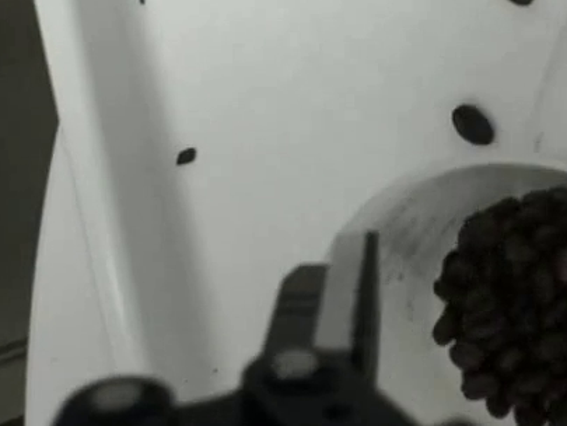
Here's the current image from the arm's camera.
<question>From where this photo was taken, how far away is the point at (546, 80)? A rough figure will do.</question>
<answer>around 28 centimetres</answer>
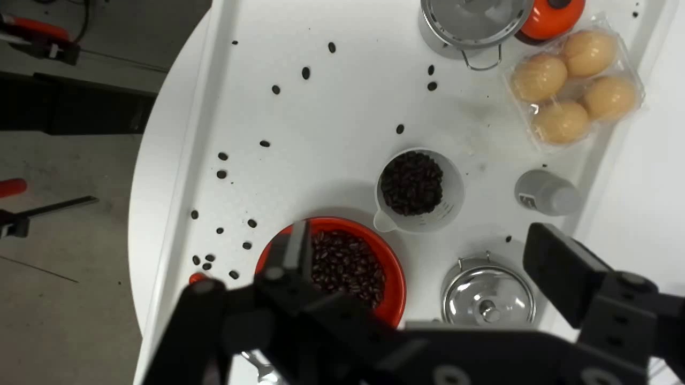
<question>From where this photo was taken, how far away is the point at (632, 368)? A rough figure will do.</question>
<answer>around 8 centimetres</answer>
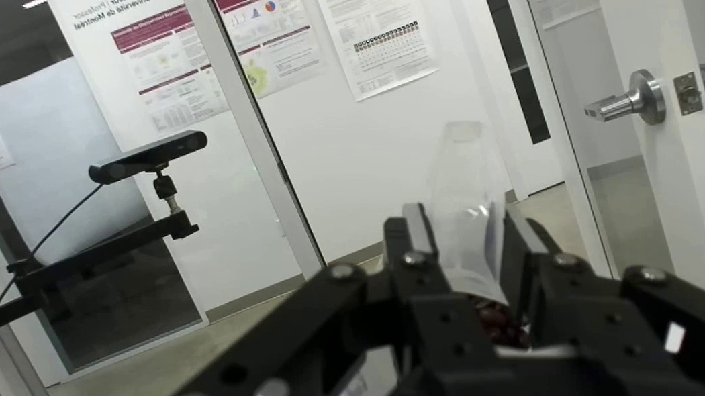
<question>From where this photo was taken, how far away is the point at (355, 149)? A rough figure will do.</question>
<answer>around 297 centimetres</answer>
